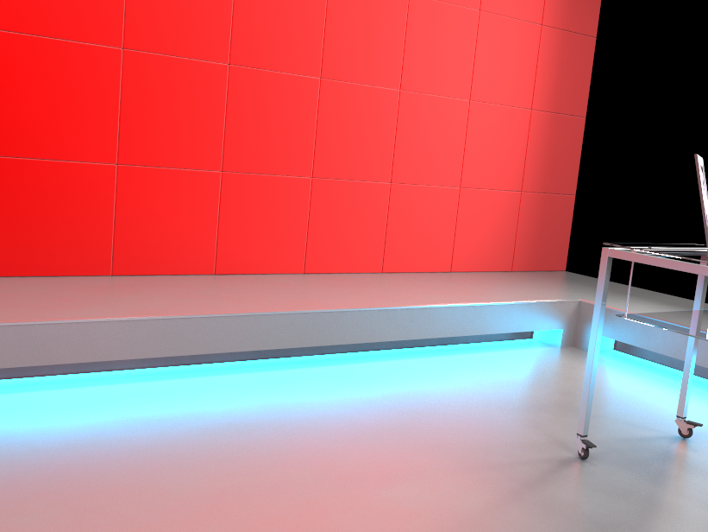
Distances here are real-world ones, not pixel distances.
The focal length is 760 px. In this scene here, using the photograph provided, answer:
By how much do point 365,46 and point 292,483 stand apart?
2.56m

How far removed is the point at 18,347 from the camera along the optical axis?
2.49m

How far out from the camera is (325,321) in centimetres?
314

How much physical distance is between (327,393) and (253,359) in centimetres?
48

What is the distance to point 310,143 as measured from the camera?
3864 mm

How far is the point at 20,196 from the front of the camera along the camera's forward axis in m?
3.15

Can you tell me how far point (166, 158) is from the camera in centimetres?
347

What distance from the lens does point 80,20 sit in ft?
10.4

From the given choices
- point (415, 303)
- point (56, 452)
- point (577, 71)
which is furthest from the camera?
point (577, 71)

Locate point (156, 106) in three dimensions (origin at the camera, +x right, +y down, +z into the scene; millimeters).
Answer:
(-886, -713, 3401)

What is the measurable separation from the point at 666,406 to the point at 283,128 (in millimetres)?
2133

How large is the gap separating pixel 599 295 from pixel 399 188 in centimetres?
197

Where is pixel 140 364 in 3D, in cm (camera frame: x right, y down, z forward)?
(-83, 38, 294)

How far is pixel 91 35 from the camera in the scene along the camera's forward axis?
3.20 meters

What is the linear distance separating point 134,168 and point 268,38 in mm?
902

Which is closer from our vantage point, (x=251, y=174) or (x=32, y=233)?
(x=32, y=233)

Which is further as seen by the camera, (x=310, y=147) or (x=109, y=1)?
(x=310, y=147)

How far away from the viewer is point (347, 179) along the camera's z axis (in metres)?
4.02

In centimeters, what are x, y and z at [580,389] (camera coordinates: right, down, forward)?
(95, 52, 325)

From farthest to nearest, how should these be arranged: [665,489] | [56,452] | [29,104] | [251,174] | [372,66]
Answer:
[372,66], [251,174], [29,104], [665,489], [56,452]

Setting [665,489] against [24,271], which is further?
[24,271]

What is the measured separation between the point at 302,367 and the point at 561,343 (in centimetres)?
151

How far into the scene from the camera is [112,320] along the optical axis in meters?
2.64
